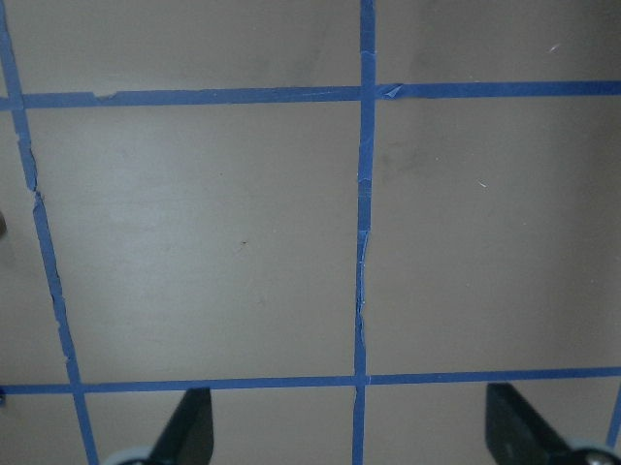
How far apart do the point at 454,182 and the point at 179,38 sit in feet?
0.714

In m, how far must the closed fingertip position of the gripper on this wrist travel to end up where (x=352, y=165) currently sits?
0.201

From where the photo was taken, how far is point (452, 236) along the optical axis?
349 mm

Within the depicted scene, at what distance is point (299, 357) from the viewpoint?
0.381 m

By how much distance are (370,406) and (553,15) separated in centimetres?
33.4

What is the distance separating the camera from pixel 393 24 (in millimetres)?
299

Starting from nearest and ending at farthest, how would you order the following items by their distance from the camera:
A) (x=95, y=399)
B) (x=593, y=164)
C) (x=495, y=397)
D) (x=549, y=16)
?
(x=495, y=397), (x=549, y=16), (x=593, y=164), (x=95, y=399)

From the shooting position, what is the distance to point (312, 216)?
1.119 ft

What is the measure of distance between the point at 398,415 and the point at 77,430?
0.287 m

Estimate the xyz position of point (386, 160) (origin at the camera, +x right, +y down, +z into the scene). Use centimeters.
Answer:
(5.5, -5.4, 32.9)

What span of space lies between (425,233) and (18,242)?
1.018ft

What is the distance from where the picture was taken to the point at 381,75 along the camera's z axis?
1.016ft

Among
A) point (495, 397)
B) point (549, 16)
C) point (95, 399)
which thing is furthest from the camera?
point (95, 399)

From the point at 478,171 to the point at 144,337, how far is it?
0.968 ft

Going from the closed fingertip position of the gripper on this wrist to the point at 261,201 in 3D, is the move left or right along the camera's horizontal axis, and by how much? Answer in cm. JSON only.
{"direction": "left", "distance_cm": 5.0}

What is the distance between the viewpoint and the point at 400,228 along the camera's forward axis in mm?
346

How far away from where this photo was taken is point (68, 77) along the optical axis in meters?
0.305

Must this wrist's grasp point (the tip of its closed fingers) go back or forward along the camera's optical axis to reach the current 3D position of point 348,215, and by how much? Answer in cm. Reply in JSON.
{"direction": "forward", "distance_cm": 18.1}

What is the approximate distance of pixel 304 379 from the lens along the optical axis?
38.8cm

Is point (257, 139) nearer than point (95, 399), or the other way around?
point (257, 139)

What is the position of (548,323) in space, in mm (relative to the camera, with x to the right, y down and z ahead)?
(198, 75, 376)

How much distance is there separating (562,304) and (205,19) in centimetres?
34.9

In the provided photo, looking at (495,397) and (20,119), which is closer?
(495,397)

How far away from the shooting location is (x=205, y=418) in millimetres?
136

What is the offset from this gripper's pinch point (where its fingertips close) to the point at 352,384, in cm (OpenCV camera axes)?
(2.3, 7.3, 23.1)

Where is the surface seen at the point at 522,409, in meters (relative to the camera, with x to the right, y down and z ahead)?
(0.059, 0.049, 0.125)

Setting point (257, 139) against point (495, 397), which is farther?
point (257, 139)
